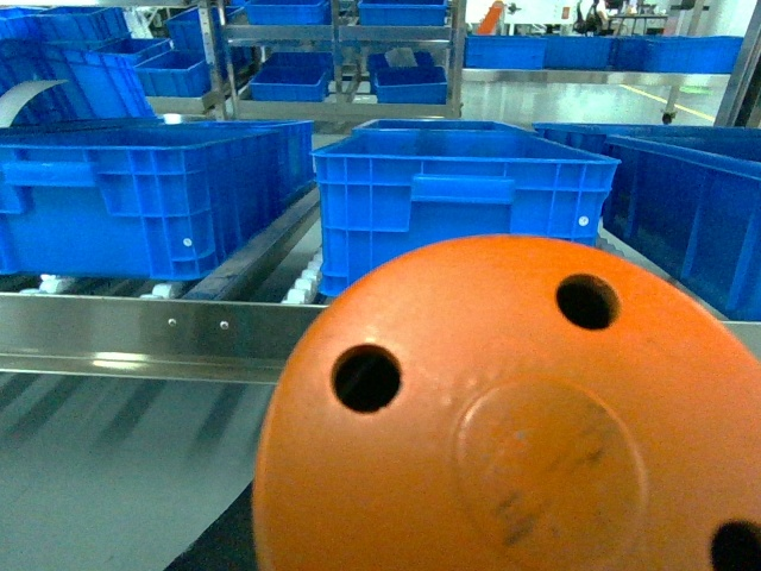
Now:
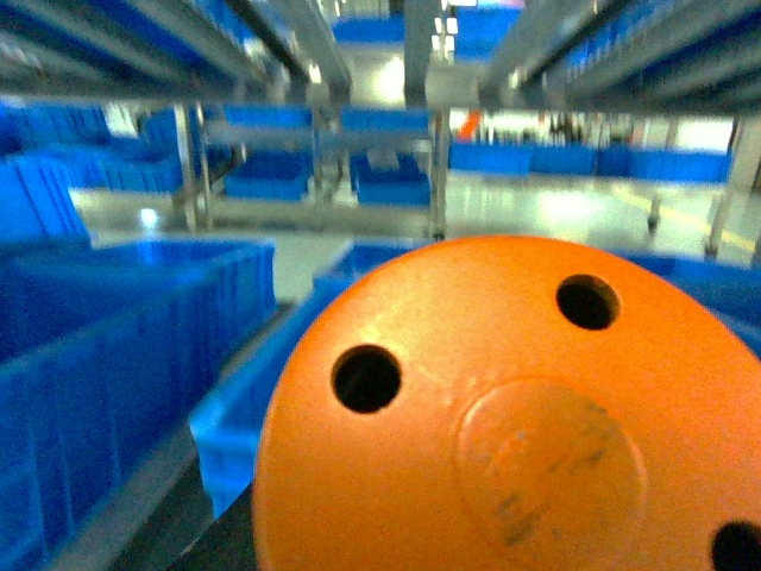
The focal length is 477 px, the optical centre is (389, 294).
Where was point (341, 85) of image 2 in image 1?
out of view
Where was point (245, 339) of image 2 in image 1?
[296, 196]
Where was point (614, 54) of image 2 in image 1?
out of view
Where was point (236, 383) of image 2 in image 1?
[325, 152]
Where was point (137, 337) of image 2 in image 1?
[243, 157]
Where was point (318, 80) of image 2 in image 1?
out of view
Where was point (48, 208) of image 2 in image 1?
[127, 95]
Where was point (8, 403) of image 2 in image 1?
[199, 168]
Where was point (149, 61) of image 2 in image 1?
out of view
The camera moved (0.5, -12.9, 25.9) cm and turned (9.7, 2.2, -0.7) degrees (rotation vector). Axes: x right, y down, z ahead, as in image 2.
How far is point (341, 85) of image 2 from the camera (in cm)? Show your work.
Same point in image 1: out of view, so can't triangulate
Depth by eye ≈ 108.1 cm
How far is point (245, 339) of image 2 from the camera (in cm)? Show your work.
Same point in image 1: (296, 196)
Lens distortion: small
Without the rotation = (296, 196) rotated by (-9.7, -2.2, 0.7) degrees = (280, 276)
Shift in y = 276 - 339 = -63 px
Pixels from centre = 276 - 294 = -18 px
Depth = (focal length * move down - pixels from centre * move ahead) / shift = (477 * (-12.9) - (-18) * 25.9) / (-63) = (-6153.3 - (-466.2)) / (-63) = -5687.1 / (-63) = 90.3 cm
